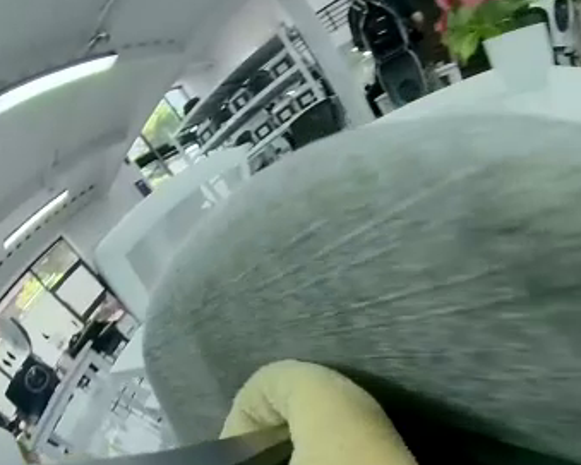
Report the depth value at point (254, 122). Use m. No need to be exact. about 3.26m
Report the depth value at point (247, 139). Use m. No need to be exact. about 3.38m
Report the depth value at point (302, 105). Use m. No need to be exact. about 2.80m
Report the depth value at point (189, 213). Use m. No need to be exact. about 0.53m
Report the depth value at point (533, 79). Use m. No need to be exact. about 0.19m
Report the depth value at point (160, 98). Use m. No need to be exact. about 3.91m
